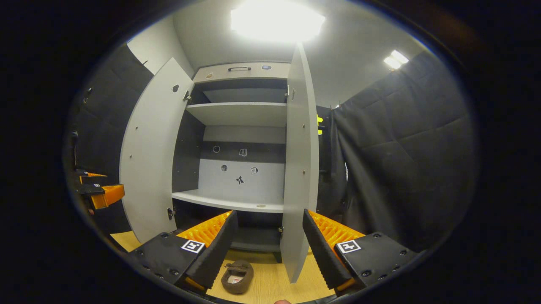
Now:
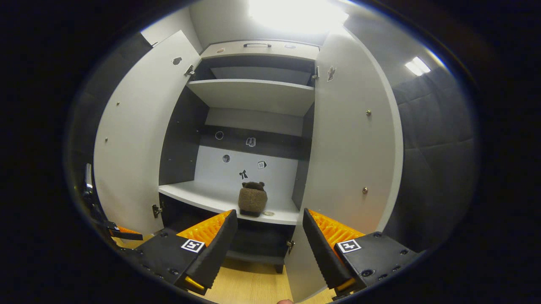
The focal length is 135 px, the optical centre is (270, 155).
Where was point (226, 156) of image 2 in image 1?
[224, 166]
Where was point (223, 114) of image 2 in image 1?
[217, 130]
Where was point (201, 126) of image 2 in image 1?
[200, 142]
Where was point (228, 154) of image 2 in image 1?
[225, 164]
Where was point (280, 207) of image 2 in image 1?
[271, 202]
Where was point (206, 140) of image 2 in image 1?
[205, 154]
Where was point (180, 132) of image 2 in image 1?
[184, 148]
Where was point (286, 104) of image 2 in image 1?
[268, 118]
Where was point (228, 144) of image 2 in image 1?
[224, 156]
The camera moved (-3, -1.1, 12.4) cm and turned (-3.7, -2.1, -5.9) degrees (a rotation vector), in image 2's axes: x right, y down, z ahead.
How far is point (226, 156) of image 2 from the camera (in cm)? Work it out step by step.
Match in image 1: (224, 166)
Lens distortion: small
Without the rotation = (224, 166) rotated by (3.7, 2.1, 5.9) degrees = (229, 153)
Shift in x = 229 - 226 = 3 px, too small to triangulate
Depth by eye: about 61.3 cm
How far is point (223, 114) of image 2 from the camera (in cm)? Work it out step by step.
Match in image 1: (217, 130)
Lens distortion: too large to triangulate
Depth by eye: about 62.7 cm
